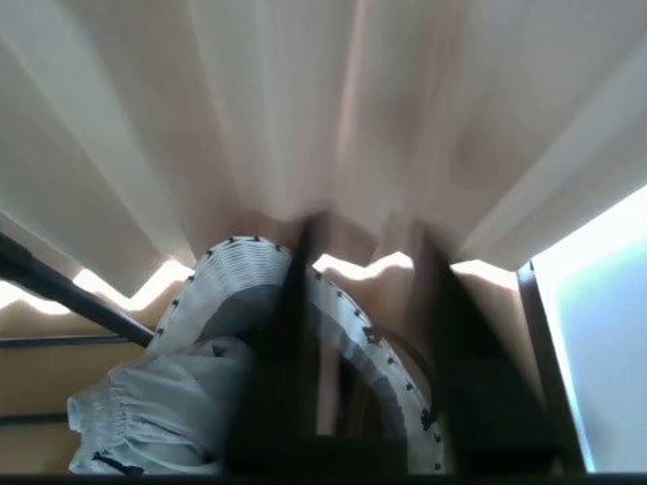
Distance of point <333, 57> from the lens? 0.426 metres.
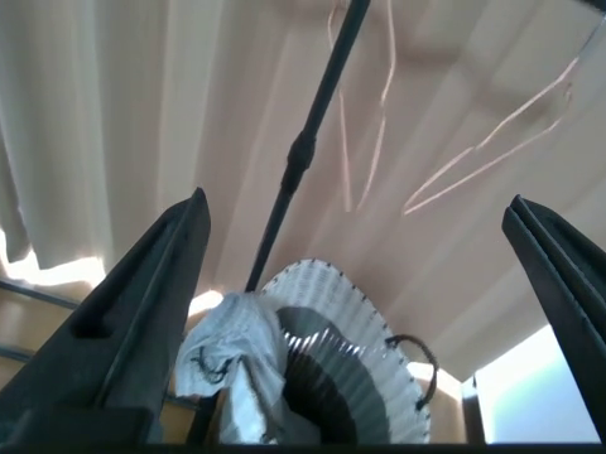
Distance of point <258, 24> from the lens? 0.659 metres.
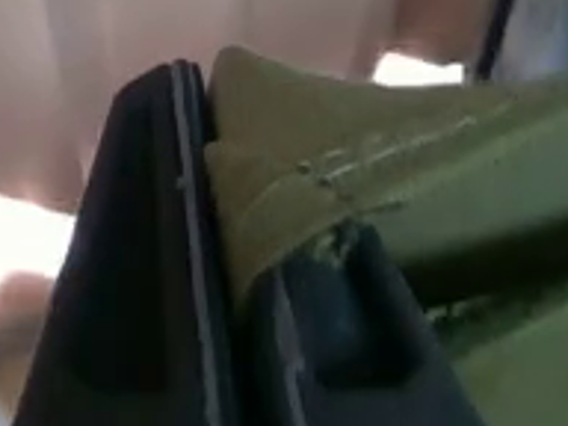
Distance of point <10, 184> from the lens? 1.123 metres.
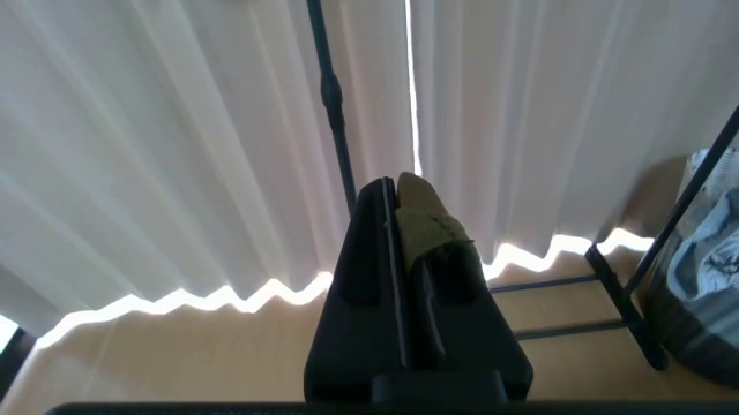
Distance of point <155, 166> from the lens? 0.988 metres.
